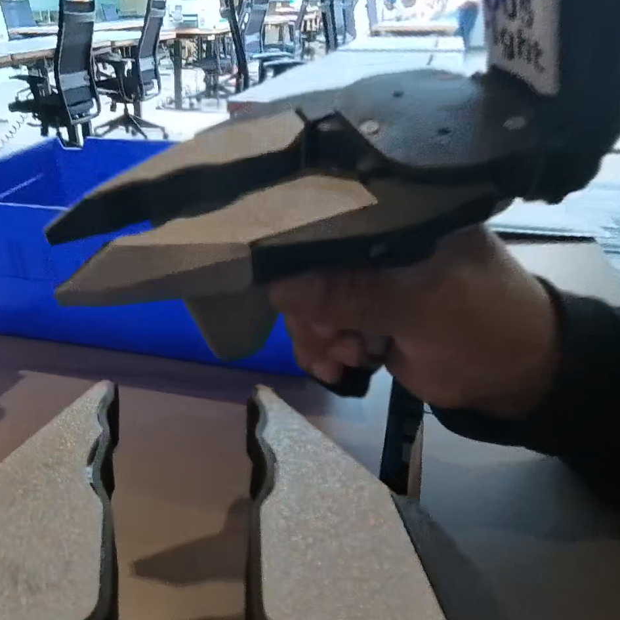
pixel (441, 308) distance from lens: 0.217 meters
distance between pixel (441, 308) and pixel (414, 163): 0.057 meters
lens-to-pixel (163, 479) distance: 0.259 meters
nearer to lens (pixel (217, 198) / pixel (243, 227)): pixel (243, 227)
